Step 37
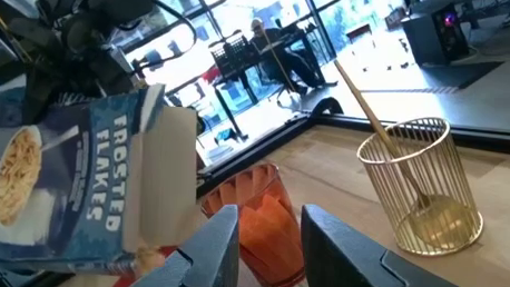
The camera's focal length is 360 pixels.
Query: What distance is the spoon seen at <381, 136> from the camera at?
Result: I'd say 35.2 centimetres.
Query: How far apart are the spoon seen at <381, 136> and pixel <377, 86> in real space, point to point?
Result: About 335.5 centimetres, straight-line.
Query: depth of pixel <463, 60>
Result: I'd say 314.9 centimetres.
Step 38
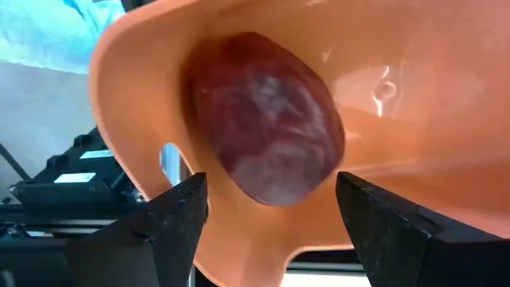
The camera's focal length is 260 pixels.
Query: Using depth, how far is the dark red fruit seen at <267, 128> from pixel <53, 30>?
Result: I get 64.2 centimetres.
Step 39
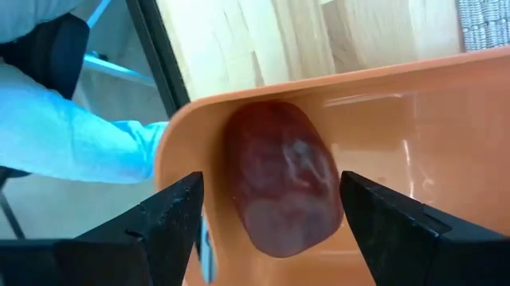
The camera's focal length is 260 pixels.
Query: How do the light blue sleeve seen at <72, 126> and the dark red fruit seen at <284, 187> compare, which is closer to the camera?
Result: The dark red fruit, it seems.
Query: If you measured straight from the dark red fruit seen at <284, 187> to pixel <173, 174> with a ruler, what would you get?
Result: Best guess: 4.9 centimetres.
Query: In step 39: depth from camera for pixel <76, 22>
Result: Depth: 61.0 centimetres.
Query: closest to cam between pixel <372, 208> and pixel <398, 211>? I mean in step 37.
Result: Pixel <398, 211> is the nearer one.
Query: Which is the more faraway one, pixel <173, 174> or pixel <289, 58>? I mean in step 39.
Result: Pixel <289, 58> sits farther back.
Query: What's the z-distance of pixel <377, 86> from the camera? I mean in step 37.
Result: The camera is 350.0 centimetres from pixel <377, 86>.
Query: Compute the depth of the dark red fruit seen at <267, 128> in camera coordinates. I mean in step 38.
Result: Close to 12.0 centimetres.
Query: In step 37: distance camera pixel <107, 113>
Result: The camera is 39.5 centimetres from pixel <107, 113>.
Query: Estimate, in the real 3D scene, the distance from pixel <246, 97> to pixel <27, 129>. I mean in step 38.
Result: They're about 178.8 centimetres apart.
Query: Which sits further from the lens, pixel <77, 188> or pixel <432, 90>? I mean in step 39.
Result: Pixel <77, 188> is the more distant one.
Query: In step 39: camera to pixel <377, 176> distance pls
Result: Around 16.5 centimetres.
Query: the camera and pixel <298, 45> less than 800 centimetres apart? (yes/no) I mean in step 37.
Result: yes
